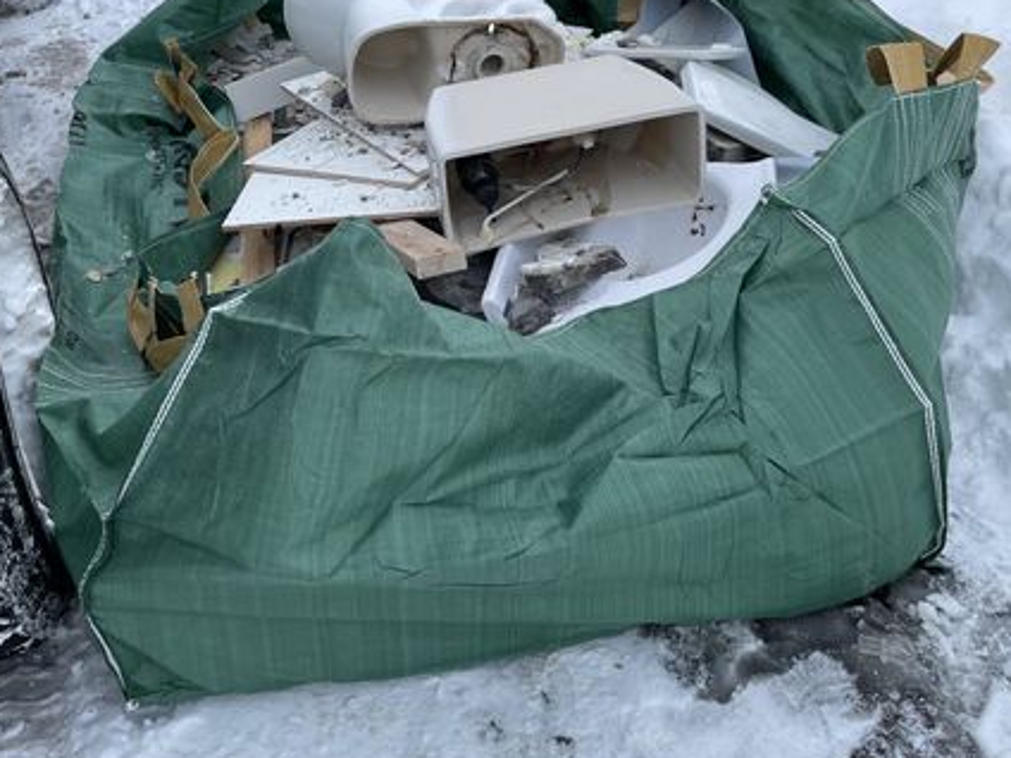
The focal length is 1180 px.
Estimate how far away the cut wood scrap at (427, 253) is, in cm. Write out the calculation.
Opposite edges: (377, 225), (467, 267)
Physical size: about 18.8 cm
Size in the image = sqrt((467 - 377)^2 + (267 - 225)^2) = 99 px
Depth = focal length * physical size / size in the image = 1180 * 18.8 / 99 = 224.1 cm
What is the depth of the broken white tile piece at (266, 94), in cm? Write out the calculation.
Opposite edges: (230, 101), (319, 66)
Physical size: about 25.5 cm
Size in the image = sqrt((319 - 230)^2 + (101 - 66)^2) = 96 px
Depth = focal length * physical size / size in the image = 1180 * 25.5 / 96 = 313.4 cm
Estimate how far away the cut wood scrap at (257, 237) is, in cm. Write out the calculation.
Opposite edges: (255, 118), (258, 279)
Physical size: about 33.7 cm
Size in the image = sqrt((258 - 255)^2 + (279 - 118)^2) = 161 px
Depth = focal length * physical size / size in the image = 1180 * 33.7 / 161 = 247.0 cm
